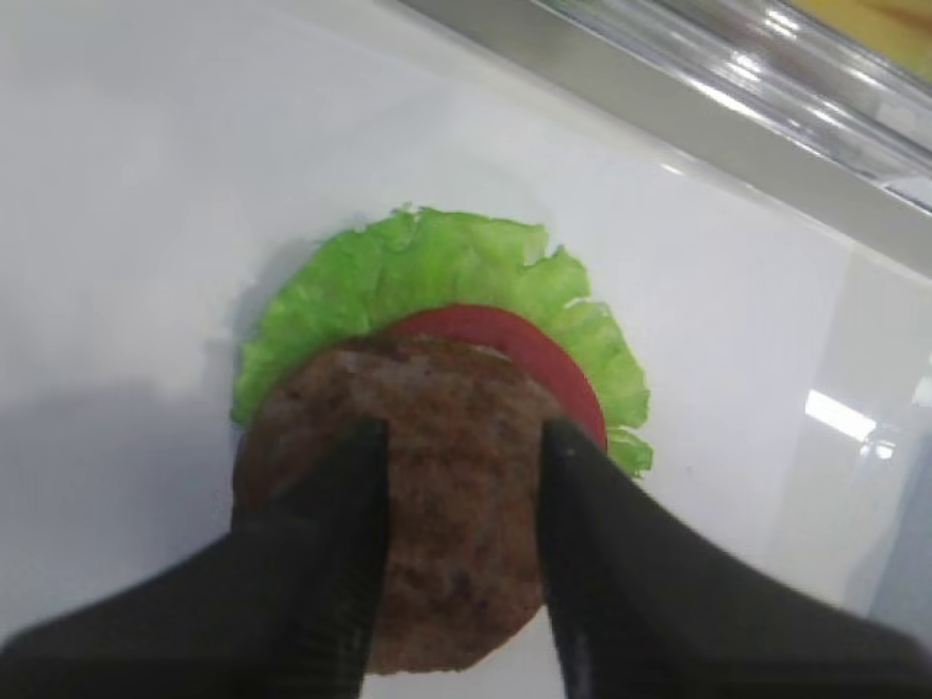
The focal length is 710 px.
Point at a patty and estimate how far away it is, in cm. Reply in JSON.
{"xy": [463, 411], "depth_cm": 14.6}
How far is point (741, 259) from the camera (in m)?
0.237
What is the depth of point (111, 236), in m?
0.197
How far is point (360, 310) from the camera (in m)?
0.184
